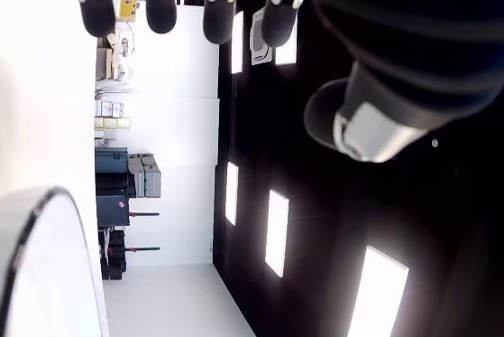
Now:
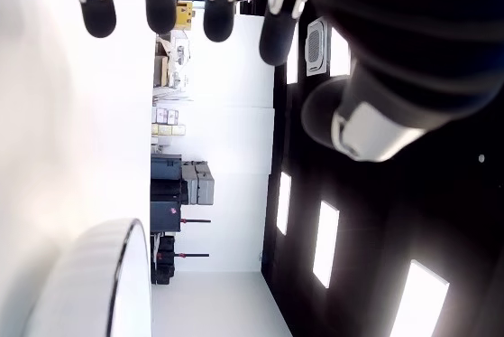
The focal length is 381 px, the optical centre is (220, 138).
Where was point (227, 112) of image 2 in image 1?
[172, 103]
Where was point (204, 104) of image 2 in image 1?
[148, 95]
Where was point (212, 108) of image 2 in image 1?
[157, 100]
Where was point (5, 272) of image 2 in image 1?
out of view
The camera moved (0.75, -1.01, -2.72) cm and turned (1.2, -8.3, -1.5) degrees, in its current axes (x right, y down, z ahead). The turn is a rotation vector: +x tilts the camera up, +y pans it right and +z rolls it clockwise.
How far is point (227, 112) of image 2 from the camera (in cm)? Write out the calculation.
Match in image 1: (172, 103)
Lens distortion: small
With the camera's turn undone = (172, 103) rotated by (-1.2, 8.3, 1.5) degrees = (228, 111)
Disparity in x = 228 − 227 = 1 px, too small to triangulate
Depth ≈ 326.0 cm
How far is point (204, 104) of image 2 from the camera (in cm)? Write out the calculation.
Match in image 1: (148, 95)
Lens distortion: small
With the camera's turn undone = (148, 95) rotated by (-1.2, 8.3, 1.5) degrees = (205, 103)
Disparity in x = 205 − 204 = 1 px, too small to triangulate
Depth ≈ 323.2 cm
